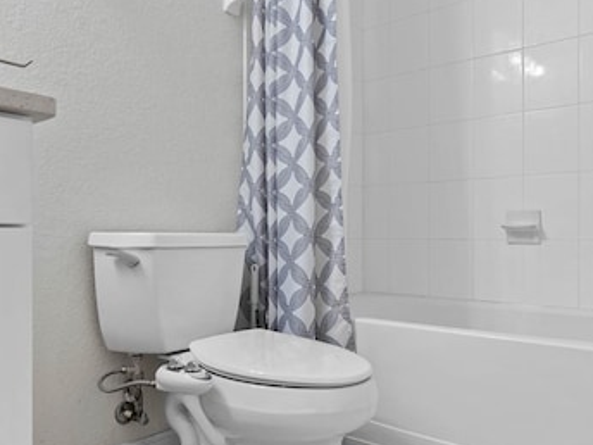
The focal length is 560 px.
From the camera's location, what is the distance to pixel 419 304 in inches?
90.9

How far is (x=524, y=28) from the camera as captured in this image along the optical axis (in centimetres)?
212

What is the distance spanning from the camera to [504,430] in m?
1.48

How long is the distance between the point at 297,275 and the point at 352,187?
0.94 meters

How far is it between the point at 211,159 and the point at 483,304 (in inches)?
46.4

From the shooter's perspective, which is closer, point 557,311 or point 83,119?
point 83,119

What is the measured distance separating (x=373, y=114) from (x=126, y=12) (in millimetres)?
1272

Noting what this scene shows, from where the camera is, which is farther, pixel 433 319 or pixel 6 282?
pixel 433 319

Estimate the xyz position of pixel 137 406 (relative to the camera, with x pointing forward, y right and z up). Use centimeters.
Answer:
(165, -46, -53)

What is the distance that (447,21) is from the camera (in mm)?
2334

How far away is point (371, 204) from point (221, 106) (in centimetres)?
96

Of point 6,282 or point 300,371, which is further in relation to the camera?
point 300,371

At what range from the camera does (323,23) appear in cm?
181

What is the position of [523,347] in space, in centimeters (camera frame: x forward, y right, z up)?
(145, 59, -32)

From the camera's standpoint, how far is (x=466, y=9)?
7.48ft

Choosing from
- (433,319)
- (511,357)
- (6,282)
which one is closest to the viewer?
(6,282)

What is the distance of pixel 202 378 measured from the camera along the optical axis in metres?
1.30

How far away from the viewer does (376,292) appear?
2537mm

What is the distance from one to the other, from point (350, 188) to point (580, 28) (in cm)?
111

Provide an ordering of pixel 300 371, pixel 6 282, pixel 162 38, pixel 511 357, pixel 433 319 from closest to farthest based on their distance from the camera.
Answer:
pixel 6 282 < pixel 300 371 < pixel 511 357 < pixel 162 38 < pixel 433 319

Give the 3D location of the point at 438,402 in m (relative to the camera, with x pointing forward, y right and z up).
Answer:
(1.60, 0.41, -0.51)

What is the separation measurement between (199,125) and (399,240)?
1.08m

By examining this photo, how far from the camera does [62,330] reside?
1.53m
